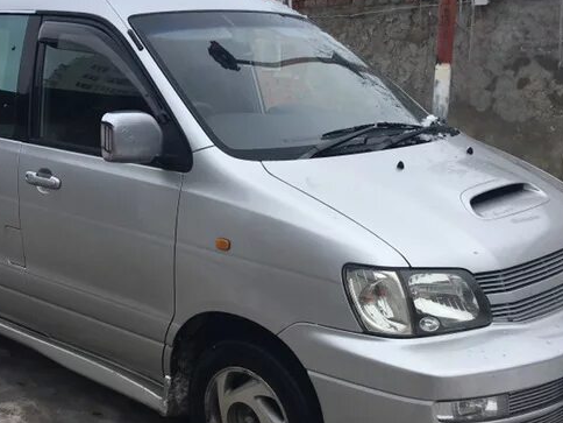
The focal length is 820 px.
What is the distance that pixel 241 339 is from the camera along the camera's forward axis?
10.3 ft

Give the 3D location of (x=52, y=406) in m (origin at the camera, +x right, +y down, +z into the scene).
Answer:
(-1.16, 0.99, 4.07)

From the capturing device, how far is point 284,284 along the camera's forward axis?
9.46ft

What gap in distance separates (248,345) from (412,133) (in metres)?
1.27

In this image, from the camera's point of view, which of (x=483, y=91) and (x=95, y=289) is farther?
(x=483, y=91)

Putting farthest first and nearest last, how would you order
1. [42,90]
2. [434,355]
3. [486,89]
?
[486,89]
[42,90]
[434,355]

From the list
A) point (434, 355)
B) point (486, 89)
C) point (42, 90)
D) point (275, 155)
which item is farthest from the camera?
point (486, 89)

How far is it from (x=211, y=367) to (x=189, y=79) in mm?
1192

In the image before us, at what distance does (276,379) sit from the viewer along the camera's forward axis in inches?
117

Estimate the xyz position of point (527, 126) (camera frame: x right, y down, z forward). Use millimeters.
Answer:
(2038, -704, 6923)

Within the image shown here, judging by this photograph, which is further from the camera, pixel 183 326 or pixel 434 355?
pixel 183 326

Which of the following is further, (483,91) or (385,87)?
(483,91)

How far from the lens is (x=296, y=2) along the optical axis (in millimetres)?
8205

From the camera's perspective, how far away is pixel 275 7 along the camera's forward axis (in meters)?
4.34

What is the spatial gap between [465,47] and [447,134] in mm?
3515

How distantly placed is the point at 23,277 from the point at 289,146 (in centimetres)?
155

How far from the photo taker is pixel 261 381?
3079mm

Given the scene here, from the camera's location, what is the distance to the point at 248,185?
3.03m

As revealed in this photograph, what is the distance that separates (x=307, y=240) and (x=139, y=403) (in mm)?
1777

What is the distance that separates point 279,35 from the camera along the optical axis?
4.04 m

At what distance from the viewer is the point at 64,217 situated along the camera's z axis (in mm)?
3640

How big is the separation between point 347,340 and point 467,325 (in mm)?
402

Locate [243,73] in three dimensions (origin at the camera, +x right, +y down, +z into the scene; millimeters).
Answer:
(-169, -606, 3615)
